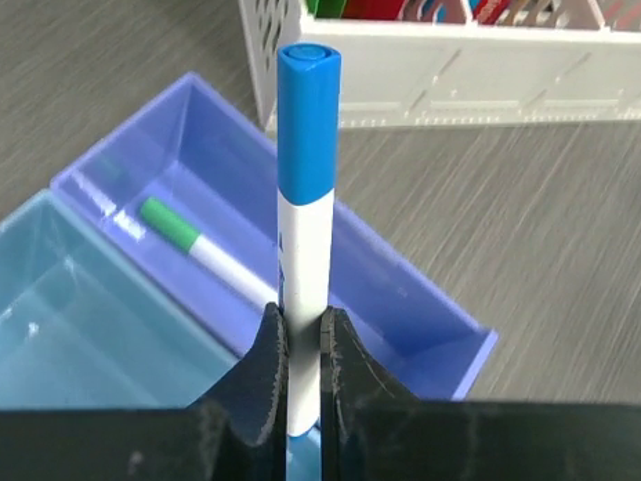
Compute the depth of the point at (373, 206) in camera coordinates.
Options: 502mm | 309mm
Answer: 309mm
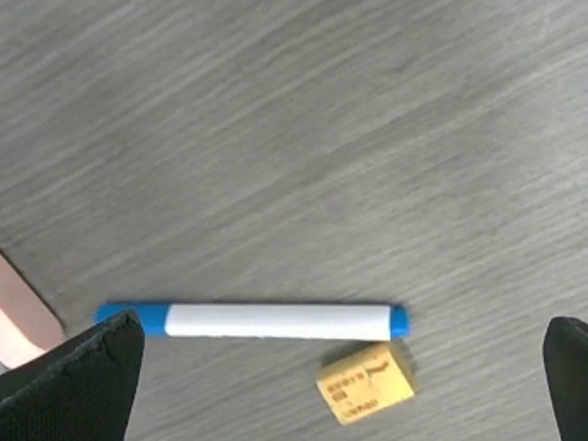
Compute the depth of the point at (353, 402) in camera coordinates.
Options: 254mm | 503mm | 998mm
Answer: 254mm
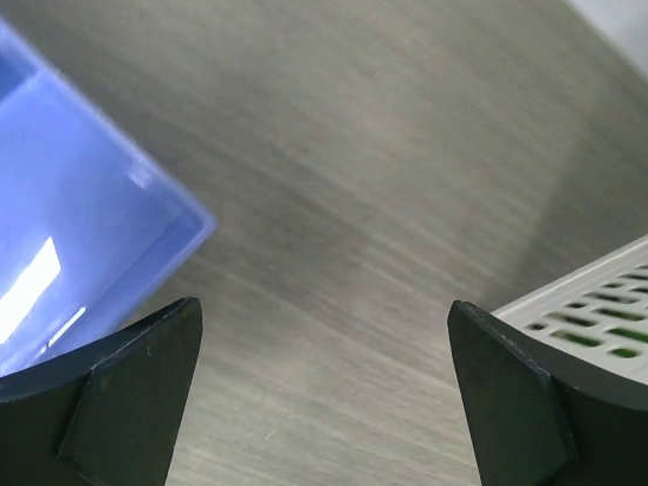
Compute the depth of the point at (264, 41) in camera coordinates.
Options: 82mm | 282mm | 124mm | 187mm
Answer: 187mm
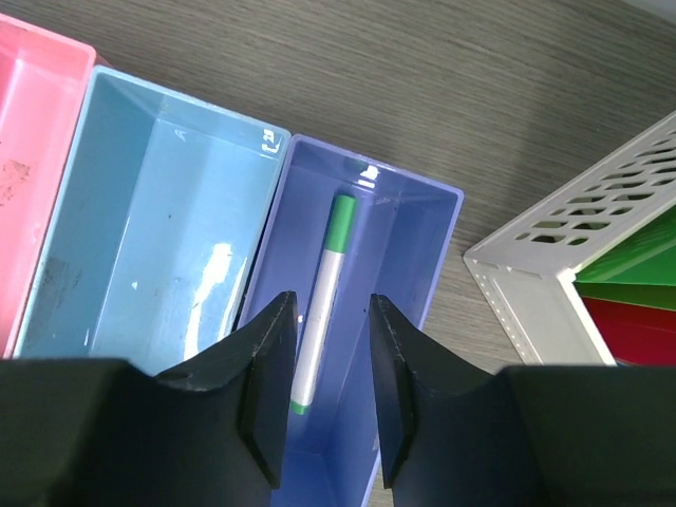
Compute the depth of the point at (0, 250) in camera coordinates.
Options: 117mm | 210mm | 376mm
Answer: 210mm
